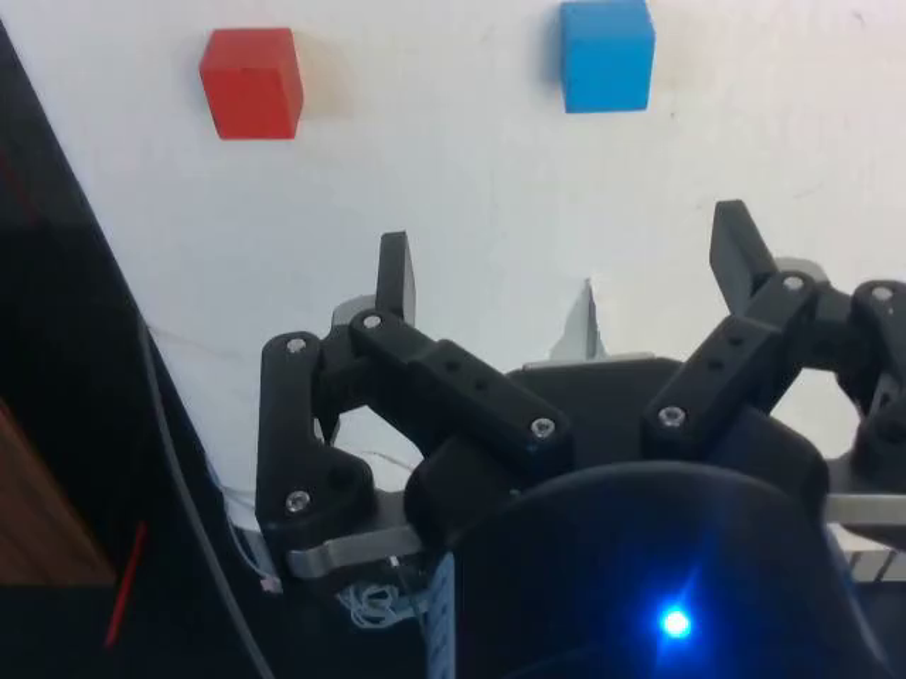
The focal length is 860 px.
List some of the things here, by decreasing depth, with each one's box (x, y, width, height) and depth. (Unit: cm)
- red cube: [200, 28, 103, 112], 51.8 cm
- blue cube: [561, 0, 94, 113], 49.2 cm

